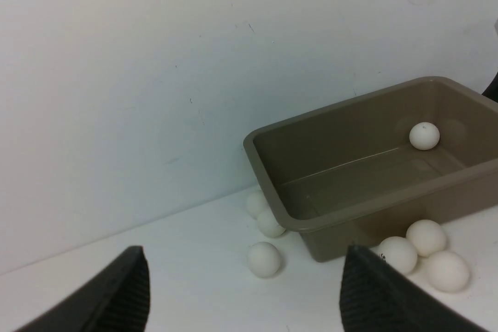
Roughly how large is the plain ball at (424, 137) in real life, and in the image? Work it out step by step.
True size ≈ 4.1 cm
Opposite edges: (424, 122), (424, 150)
Size in pixels = 150 − 122 = 28 px
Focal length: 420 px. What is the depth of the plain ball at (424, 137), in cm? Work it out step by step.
Distance from the camera = focal length × true size / size in pixels = 420 × 4.1 / 28 = 61.5 cm
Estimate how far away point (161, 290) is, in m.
0.538
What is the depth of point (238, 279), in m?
0.525
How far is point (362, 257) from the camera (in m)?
0.105
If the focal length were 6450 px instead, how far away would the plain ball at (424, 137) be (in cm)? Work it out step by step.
Distance from the camera = focal length × true size / size in pixels = 6450 × 4.1 / 28 = 944.5 cm
